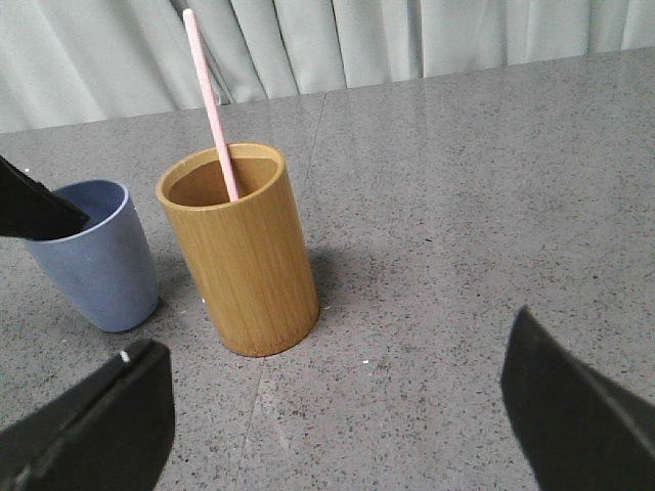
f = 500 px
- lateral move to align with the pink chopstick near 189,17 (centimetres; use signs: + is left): 8.8
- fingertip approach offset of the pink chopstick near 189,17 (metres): 0.242
